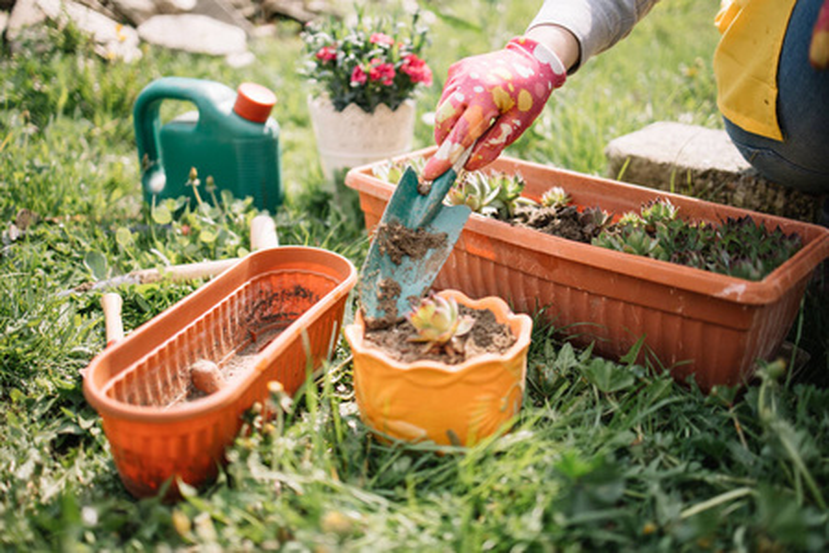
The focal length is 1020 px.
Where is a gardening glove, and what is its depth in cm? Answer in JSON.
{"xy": [492, 102], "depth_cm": 96.3}
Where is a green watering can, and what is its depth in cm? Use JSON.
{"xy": [209, 141], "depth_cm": 128.5}
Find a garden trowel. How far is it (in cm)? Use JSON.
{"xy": [409, 246], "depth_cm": 96.4}
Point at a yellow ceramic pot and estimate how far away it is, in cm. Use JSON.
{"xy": [443, 386], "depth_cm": 84.4}
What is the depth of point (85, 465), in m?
0.87
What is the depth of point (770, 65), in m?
1.00
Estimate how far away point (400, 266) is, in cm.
96.3
